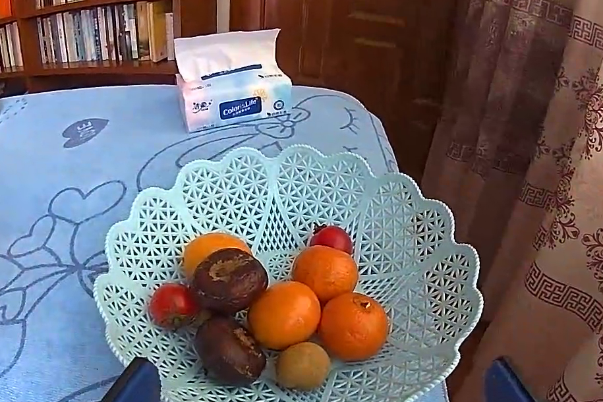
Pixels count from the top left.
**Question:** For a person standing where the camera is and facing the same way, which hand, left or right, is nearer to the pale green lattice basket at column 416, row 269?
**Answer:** Right.

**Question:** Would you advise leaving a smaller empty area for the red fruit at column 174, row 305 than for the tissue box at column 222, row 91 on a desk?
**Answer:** Yes.

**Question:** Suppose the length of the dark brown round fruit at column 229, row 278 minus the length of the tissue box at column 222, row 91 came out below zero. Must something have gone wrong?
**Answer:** No.

